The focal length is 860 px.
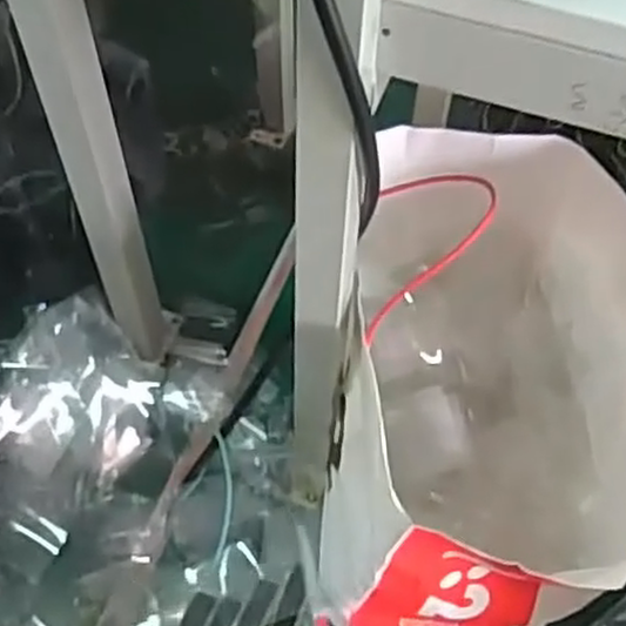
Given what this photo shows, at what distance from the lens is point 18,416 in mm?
687

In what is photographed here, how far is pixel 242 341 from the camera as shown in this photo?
2.747ft

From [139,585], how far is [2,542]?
0.372 ft

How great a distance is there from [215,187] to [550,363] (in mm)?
415

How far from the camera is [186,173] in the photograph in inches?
37.18

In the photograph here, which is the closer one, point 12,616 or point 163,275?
point 12,616

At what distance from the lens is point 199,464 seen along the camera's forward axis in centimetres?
73.8

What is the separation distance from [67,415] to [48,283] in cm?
22.5

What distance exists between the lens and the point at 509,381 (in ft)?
2.385

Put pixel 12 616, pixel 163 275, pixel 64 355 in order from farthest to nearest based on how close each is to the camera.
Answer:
pixel 163 275 → pixel 64 355 → pixel 12 616

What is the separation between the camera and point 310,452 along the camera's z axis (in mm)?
699

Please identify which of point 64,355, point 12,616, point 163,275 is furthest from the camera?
point 163,275

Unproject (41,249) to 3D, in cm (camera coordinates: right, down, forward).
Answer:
(-26.2, -6.0, 85.1)

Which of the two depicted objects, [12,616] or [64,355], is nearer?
[12,616]

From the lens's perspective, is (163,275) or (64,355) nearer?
(64,355)

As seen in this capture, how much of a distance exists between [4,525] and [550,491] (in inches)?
17.59

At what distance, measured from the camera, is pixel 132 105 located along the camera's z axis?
842mm

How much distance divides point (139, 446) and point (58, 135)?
0.897ft

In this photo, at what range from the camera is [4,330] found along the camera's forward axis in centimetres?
83.7

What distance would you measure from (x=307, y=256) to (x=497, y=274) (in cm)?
28.4

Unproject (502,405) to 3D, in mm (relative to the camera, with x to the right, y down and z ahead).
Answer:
(161, 79, 722)

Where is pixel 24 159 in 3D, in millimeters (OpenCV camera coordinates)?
(-244, -129, 748)

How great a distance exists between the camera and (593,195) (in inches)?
25.79
